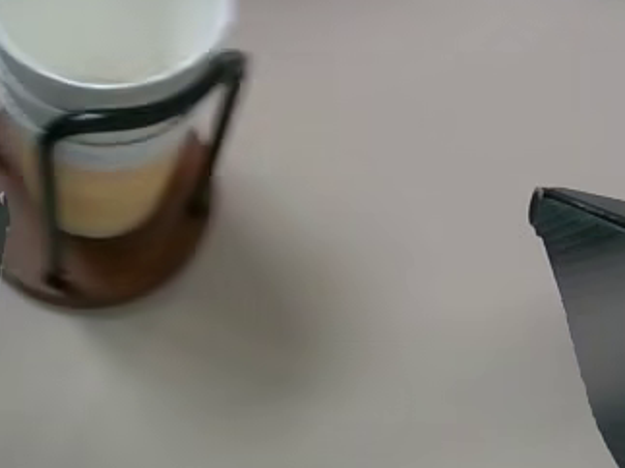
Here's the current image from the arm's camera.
- So how far away from us is point x=146, y=343 in this picture in cm?
- 31.1 centimeters
- What is the depth value of point x=567, y=234 in cm?
- 10.2 centimeters
- Which is at a greater distance from the camera, point x=602, y=300 or point x=53, y=335?
- point x=53, y=335
- I wonder if point x=560, y=267 is further away from the camera than point x=169, y=300. Yes or no?
- no
- Depth estimate for point x=151, y=105, please. Use cm.
- 21.1 centimeters
